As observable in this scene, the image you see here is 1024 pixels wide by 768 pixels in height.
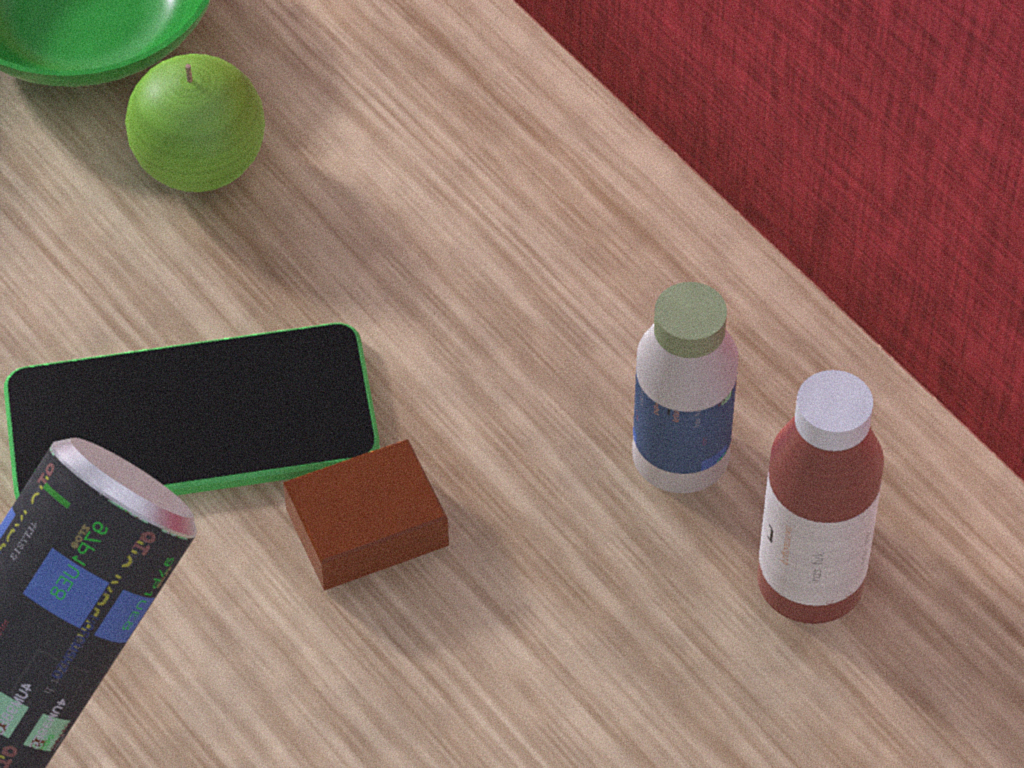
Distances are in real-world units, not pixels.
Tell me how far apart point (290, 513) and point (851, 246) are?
0.531m

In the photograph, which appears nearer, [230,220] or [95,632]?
[95,632]

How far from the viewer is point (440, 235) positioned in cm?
147.3

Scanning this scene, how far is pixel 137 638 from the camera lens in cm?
134.6

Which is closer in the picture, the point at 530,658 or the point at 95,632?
the point at 95,632

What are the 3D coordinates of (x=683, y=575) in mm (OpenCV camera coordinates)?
(74, 82, 1364)

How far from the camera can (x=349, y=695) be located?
52.35 inches

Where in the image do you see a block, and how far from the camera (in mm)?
(366, 514), 1354 mm

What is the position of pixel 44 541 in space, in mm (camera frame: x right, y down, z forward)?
(-143, 48, 971)

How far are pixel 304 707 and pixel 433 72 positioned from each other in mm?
354

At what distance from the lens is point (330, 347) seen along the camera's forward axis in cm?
142.5

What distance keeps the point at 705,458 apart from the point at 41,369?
0.983ft

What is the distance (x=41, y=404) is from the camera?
1.407 m

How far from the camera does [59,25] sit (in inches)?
60.79

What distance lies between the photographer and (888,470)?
1395 millimetres

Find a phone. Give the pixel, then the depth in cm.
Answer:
(203, 408), 140.6 cm

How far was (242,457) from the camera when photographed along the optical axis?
1390mm

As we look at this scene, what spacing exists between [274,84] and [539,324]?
192 mm
